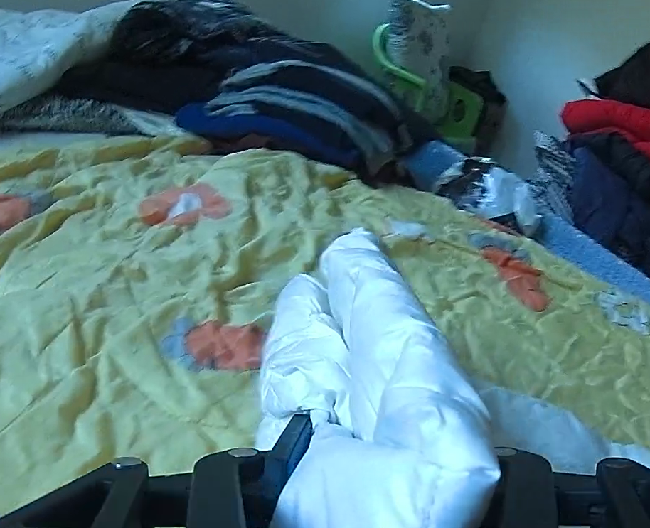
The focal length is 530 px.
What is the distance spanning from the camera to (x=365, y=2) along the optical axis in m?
2.210

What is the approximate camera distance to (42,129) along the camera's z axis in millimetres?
673

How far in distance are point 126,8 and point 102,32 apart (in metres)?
0.086

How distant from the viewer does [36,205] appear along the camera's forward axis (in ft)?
1.477

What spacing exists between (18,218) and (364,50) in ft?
6.937

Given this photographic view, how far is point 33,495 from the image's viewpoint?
207mm

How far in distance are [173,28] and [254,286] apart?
2.036 feet

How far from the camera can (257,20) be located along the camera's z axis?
93.6cm

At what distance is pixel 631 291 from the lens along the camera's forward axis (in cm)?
74.3

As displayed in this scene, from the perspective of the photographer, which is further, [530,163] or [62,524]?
[530,163]

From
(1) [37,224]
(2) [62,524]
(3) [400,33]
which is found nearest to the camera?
(2) [62,524]

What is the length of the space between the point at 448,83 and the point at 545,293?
1902mm

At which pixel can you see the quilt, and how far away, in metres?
(23,325), 0.293 metres

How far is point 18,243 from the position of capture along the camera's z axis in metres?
0.390

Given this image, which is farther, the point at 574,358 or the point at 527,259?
the point at 527,259

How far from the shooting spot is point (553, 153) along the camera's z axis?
1528mm

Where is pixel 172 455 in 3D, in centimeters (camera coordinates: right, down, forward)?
(-8.2, 9.9, 26.0)

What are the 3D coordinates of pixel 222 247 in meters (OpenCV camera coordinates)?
(-0.087, -0.014, 0.443)
